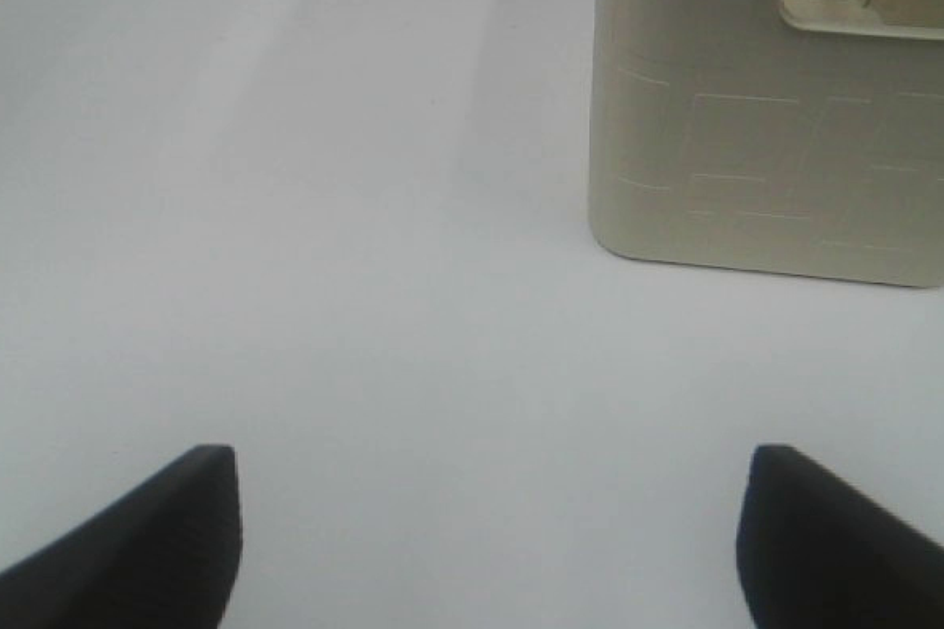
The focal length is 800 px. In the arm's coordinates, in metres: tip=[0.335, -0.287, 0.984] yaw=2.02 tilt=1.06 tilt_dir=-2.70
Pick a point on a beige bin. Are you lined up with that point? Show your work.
Beige bin: at (794, 134)
Going straight down, the gripper lands: below the image
Offset right in the image ≈ 0.146 m
Offset up in the image ≈ 0.238 m
Image right, in the arm's axes = (cos(yaw), sin(yaw)) = (cos(2.02), sin(2.02)) = (-0.434, 0.901)
Image up, in the arm's axes = (-sin(yaw), cos(yaw)) = (-0.901, -0.434)
Move = offset right · image right + offset up · image up = 0.146 · (-0.434, 0.901) + 0.238 · (-0.901, -0.434) = (-0.278, 0.028) m
Goal = tip + move = (0.335, -0.287) + (-0.278, 0.028) = (0.057, -0.259) m
Length of the move = √((-0.278)² + 0.028²) = 0.279 m
Lined up (within 0.02 m)? 0.279 ≥ 0.02, so no
